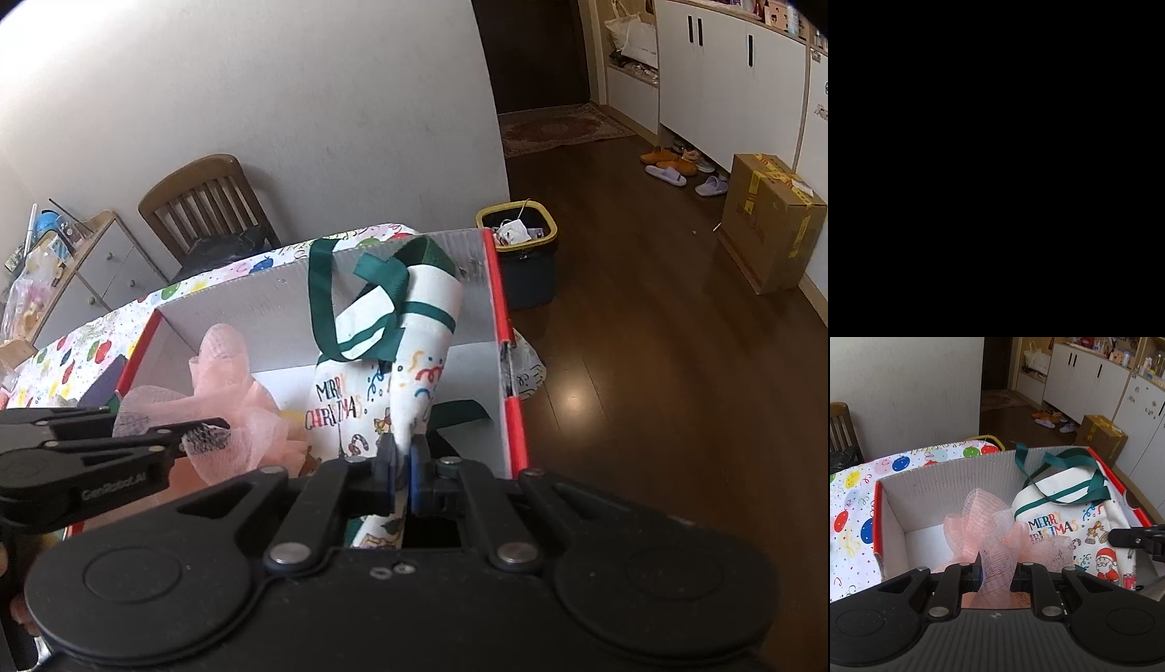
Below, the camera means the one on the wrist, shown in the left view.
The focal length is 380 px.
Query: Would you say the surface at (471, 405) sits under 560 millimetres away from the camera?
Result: yep
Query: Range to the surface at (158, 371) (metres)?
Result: 0.27 metres
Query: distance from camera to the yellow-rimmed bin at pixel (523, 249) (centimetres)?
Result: 104 centimetres
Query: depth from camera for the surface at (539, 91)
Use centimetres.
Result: 209 centimetres
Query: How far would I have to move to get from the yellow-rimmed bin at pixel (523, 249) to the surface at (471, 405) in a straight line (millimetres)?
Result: 892 millimetres
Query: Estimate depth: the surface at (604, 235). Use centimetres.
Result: 137 centimetres
